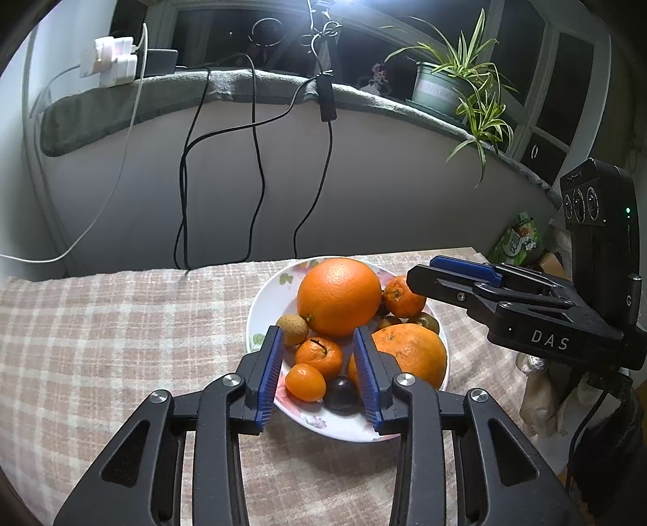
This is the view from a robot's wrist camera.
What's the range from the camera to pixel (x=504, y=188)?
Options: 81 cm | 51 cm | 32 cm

51 cm

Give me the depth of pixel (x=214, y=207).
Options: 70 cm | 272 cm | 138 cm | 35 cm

35 cm

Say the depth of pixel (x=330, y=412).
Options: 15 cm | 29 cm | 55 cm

15 cm

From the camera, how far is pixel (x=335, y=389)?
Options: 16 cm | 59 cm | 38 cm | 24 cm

16 cm

